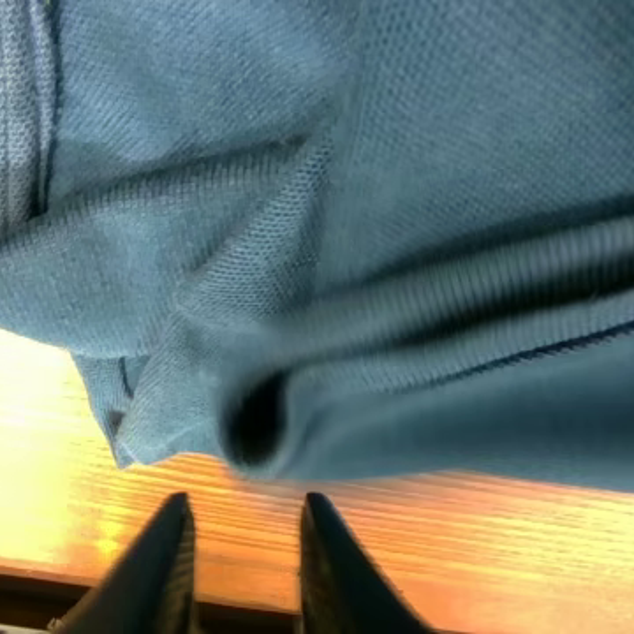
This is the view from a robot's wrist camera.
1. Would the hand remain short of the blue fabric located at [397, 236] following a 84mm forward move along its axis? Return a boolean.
false
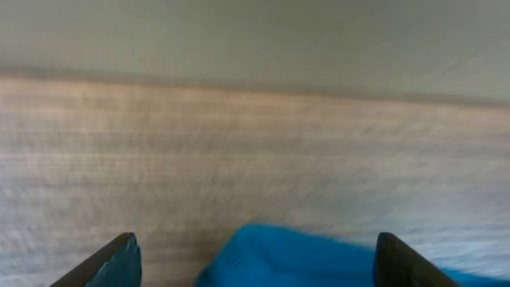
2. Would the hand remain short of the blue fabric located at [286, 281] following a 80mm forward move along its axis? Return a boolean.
false
